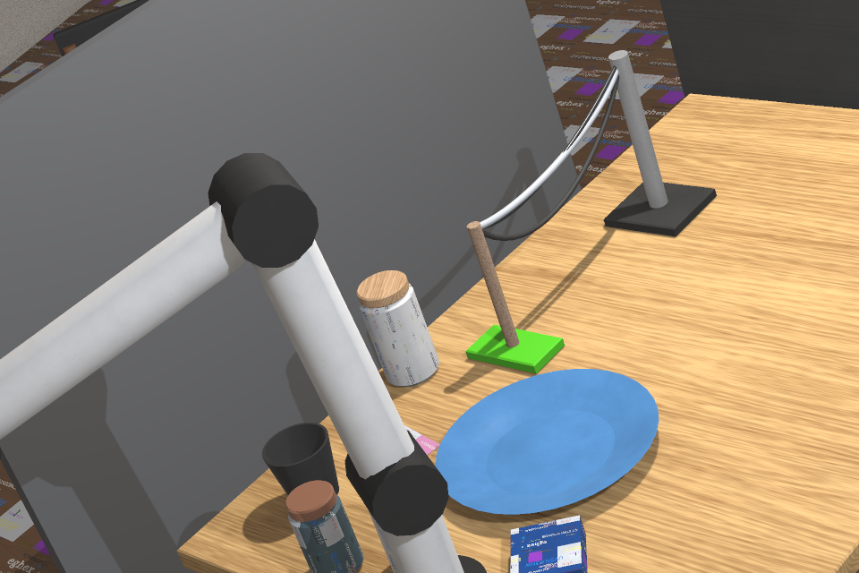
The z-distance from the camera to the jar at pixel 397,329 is 2.30 meters.
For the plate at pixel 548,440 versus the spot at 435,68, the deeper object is the spot at 435,68.
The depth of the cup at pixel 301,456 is 2.22 meters.
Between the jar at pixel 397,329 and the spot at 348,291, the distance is 0.48 meters.
